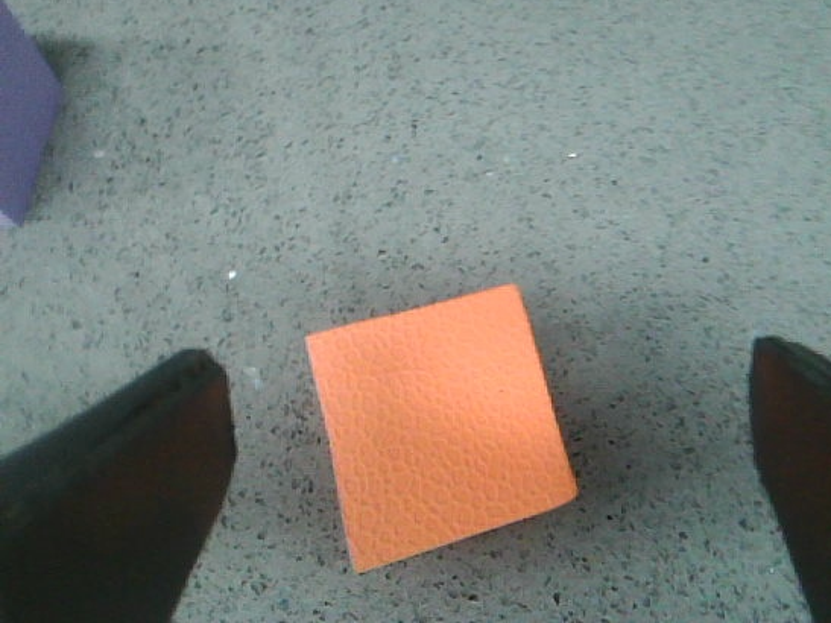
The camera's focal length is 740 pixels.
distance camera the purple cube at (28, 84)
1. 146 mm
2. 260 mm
2
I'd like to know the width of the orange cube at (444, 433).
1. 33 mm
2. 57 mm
2
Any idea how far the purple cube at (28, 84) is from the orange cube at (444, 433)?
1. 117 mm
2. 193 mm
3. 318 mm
2
